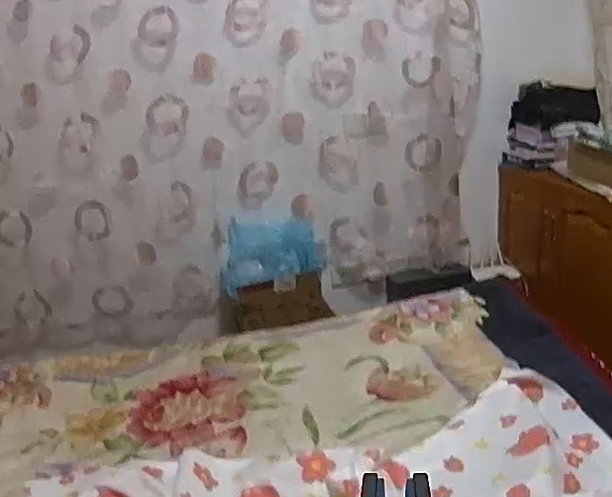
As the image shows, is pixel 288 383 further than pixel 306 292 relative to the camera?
No

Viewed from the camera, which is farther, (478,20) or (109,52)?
(478,20)

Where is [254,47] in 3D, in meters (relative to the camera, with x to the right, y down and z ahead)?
(-0.205, -0.737, 1.902)

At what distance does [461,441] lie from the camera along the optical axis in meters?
0.849

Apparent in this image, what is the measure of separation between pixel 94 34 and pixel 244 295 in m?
1.104

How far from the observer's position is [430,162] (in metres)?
2.104

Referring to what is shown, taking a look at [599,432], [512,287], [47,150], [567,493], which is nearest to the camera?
[567,493]

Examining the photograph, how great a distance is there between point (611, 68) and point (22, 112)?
2155 mm

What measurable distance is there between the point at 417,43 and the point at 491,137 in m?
0.514

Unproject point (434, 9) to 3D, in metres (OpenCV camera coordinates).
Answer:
(0.456, -0.953, 1.954)

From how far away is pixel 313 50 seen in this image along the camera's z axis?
194.3 centimetres

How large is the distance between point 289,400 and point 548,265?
4.383 ft

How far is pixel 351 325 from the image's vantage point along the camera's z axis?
4.478ft

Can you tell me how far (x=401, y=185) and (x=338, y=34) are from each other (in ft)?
2.116

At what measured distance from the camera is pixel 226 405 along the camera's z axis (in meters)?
1.110

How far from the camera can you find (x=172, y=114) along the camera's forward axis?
6.250ft

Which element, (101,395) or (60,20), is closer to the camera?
(101,395)

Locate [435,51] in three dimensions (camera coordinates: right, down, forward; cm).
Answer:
(47.1, -78.3, 200.0)

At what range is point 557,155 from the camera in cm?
189.0

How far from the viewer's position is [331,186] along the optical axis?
2100mm

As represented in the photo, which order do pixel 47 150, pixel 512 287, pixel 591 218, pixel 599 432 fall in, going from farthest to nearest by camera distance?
pixel 47 150, pixel 591 218, pixel 512 287, pixel 599 432

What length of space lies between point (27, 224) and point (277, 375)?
4.112 feet

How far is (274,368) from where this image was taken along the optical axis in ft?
4.003
